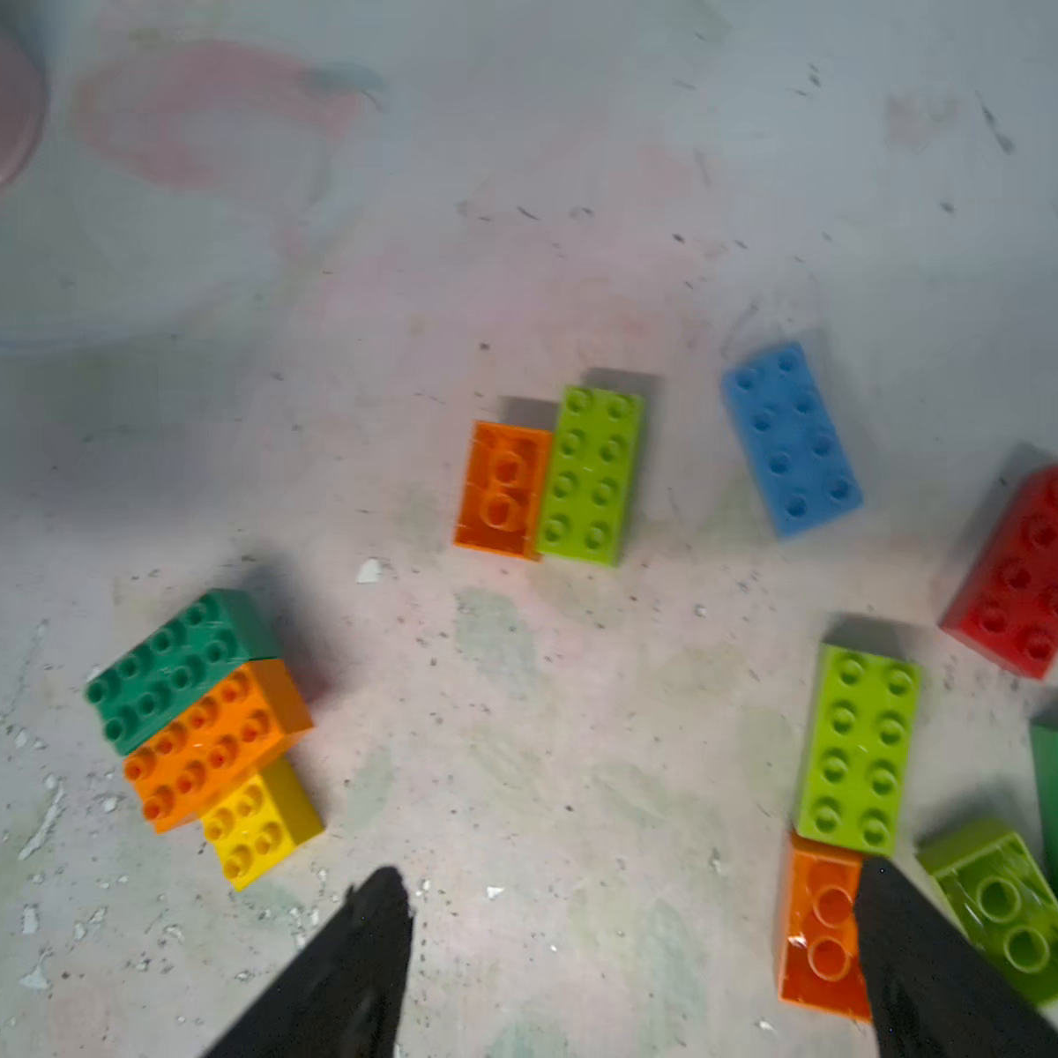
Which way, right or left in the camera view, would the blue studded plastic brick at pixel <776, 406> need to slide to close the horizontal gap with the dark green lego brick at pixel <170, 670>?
Left
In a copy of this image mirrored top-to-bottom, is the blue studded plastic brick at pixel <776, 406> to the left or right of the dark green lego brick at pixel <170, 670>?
Right
